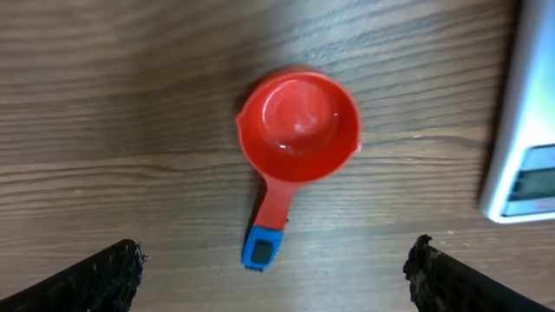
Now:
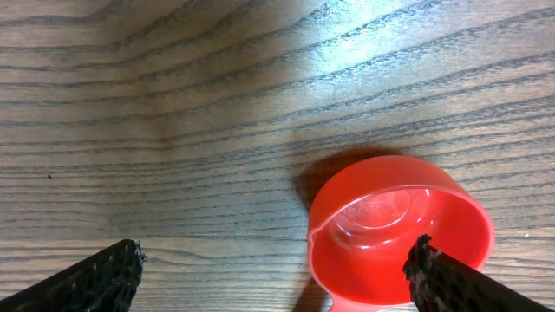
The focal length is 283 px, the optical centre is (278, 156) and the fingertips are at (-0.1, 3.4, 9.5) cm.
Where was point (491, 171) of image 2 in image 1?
[378, 83]
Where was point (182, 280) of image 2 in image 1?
[162, 191]
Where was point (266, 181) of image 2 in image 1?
[216, 103]
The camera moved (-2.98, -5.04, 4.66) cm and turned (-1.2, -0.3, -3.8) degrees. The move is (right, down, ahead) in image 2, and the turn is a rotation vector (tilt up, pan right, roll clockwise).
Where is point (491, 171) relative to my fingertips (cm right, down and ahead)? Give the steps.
Same point in image 1: (378, 83)
Lens distortion: small
With the camera's turn undone = (378, 83) rotated by (1.2, 0.3, 3.8) degrees = (385, 83)
Shift in x = 385 - 491 = -106 px
Pixels from centre = 385 - 278 = 107 px
Depth = (focal length × move right - pixels from centre × move ahead) / shift = (283 × (-2.98) - 107 × 4.66) / (-106) = (-843.34 - 498.62) / (-106) = -1341.96 / (-106) = 12.7 cm
Right of the camera = (x - centre x) × depth / focal length = (491 - 278) × 12.7 / 283 = 9.6 cm
Down from the camera = (y - centre y) × depth / focal length = (171 - 156) × 12.7 / 283 = 0.7 cm
From the fingertips = (right, down, depth) - fingertips = (9.6, 0.7, 12.7) - (-0.1, 3.4, 9.5) = (9.7, -2.7, 3.2) cm
If I closed now, would that point be between the fingertips? no
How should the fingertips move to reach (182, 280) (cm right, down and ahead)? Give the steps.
Same point in image 1: (162, 191)
Lens distortion: small
With the camera's turn undone = (162, 191) rotated by (1.2, 0.3, 3.8) degrees = (162, 177)
Shift in y = 177 - 280 = -103 px
Pixels from centre = 177 - 156 = 21 px
Depth = (focal length × move down - pixels from centre × move ahead) / shift = (283 × (-5.04) - 21 × 4.66) / (-103) = (-1426.32 - 97.86) / (-103) = -1524.18 / (-103) = 14.8 cm
Right of the camera = (x - centre x) × depth / focal length = (182 - 278) × 14.8 / 283 = -5.0 cm
Down from the camera = (y - centre y) × depth / focal length = (280 - 156) × 14.8 / 283 = 6.5 cm
From the fingertips = (right, down, depth) - fingertips = (-5.0, 6.5, 14.8) - (-0.1, 3.4, 9.5) = (-4.9, 3.1, 5.3) cm
If I closed now, would that point be between the fingertips? no
